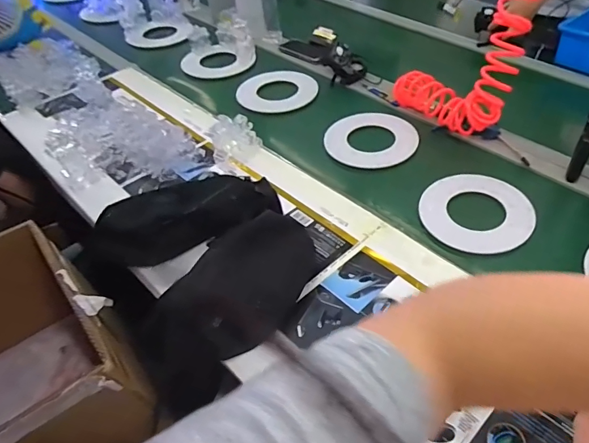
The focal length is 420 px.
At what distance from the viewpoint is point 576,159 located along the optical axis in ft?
2.27

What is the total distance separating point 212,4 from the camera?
4.437 feet

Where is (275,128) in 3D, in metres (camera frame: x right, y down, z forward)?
(-0.036, -0.219, 1.049)

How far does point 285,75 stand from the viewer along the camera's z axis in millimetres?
1064

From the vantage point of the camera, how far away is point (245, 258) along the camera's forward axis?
60.6 cm

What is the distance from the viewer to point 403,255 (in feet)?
2.09

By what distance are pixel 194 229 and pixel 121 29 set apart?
2.910 feet

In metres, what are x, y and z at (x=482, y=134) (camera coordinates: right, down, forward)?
(0.387, -0.177, 0.824)

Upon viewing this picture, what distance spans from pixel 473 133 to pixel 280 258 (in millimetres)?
495

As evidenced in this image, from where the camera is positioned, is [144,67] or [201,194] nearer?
[201,194]

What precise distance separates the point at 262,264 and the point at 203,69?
0.77 meters

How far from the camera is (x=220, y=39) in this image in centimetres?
124.2

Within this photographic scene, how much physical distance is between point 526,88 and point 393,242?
1008 millimetres

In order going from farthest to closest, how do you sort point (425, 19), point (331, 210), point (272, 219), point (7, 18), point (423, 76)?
point (425, 19), point (7, 18), point (423, 76), point (331, 210), point (272, 219)

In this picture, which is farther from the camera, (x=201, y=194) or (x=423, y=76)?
(x=423, y=76)

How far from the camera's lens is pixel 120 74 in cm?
119.3

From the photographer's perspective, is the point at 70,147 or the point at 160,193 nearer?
the point at 160,193

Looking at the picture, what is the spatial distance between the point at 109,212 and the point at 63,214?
556mm

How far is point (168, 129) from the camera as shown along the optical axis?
2.868 feet

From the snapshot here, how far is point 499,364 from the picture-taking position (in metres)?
0.22

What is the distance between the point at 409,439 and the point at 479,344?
0.07m

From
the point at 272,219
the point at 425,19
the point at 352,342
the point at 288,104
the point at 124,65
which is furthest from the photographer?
the point at 425,19

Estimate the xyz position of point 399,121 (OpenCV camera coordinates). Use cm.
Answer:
(22.9, -21.2, 89.0)
